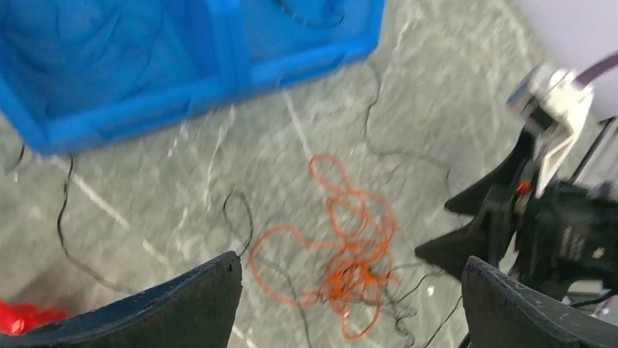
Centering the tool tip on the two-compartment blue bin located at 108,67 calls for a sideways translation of 0.221 m to the left.
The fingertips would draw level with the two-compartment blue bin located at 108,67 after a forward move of 0.227 m.
